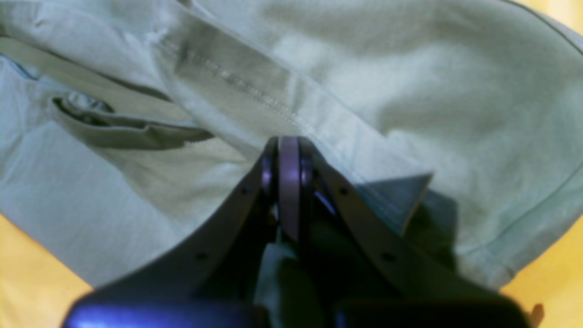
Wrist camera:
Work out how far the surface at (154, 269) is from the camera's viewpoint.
53 mm
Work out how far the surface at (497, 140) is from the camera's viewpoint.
106 mm
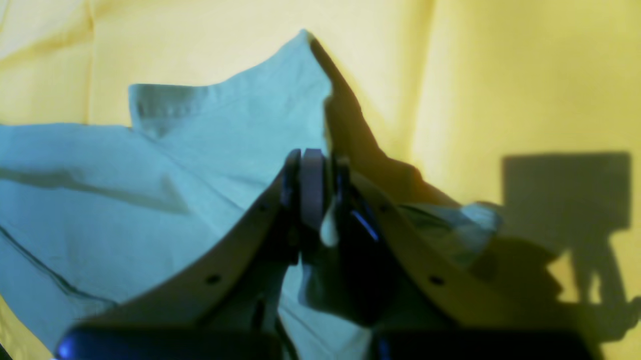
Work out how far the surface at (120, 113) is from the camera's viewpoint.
206 mm
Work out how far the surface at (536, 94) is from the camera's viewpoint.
121 mm
